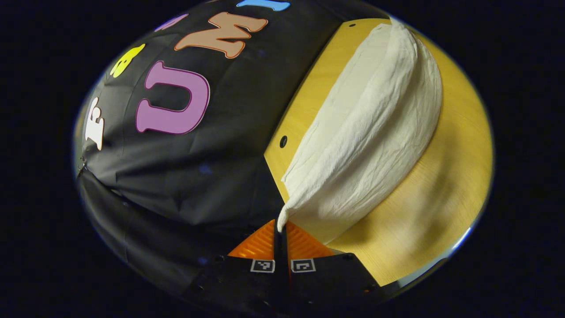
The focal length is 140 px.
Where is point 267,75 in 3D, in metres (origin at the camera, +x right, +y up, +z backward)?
(-0.058, 0.393, -0.461)

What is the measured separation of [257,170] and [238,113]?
31.1 centimetres

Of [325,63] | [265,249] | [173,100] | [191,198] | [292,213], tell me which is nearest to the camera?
[265,249]

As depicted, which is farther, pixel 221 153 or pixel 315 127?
pixel 221 153

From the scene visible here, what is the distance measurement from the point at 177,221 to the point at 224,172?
0.39 meters

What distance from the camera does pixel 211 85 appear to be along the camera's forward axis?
0.39 meters

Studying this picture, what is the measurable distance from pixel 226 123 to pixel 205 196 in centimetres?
37.6

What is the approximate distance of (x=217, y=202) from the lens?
0.59 m

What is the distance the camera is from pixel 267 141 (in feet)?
2.10

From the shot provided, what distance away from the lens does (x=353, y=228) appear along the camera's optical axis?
18.7cm

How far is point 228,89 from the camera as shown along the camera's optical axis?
43.4cm

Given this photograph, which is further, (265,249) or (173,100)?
(173,100)

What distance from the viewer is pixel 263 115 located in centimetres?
56.0

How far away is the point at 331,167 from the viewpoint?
11.1 centimetres

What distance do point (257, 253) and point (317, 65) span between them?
685 mm

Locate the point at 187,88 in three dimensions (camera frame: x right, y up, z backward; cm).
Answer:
(-33.4, 29.5, -34.8)

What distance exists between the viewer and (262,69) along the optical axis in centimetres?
43.8

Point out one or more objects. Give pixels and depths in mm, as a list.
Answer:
- black cloth wall (212,168): 545 mm
